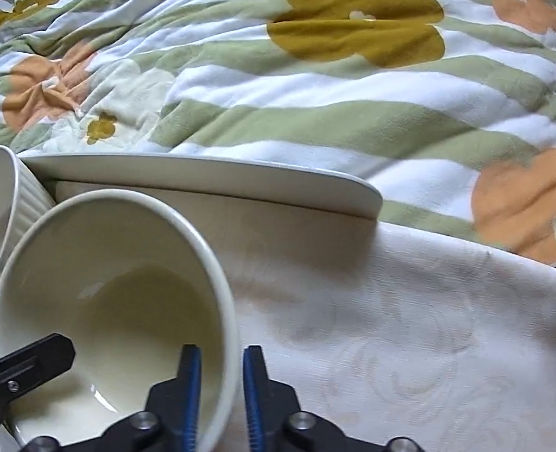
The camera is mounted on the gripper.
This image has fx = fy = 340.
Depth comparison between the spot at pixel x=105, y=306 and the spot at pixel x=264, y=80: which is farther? The spot at pixel x=264, y=80
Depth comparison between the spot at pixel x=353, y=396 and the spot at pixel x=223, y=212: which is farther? The spot at pixel x=223, y=212
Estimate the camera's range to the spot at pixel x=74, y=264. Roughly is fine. 130 mm
